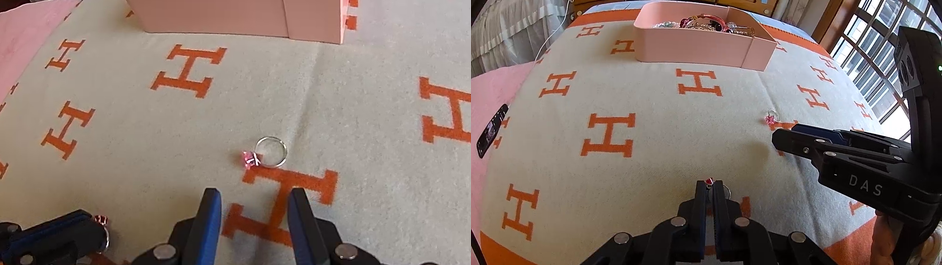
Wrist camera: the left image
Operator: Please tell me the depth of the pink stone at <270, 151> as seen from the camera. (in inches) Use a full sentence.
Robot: The pink stone at <270, 151> is at a depth of 5.8 in.
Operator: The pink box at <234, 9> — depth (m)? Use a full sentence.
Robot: From the viewpoint of this photo, the pink box at <234, 9> is 0.183 m away.
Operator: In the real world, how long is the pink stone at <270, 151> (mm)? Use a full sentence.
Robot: The estimate for the length of the pink stone at <270, 151> is 22 mm.
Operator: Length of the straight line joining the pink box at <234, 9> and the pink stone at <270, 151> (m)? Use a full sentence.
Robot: The pink box at <234, 9> and the pink stone at <270, 151> are 0.099 m apart.
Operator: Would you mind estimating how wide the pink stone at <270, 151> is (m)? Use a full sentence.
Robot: The real-world width of the pink stone at <270, 151> is close to 0.016 m.
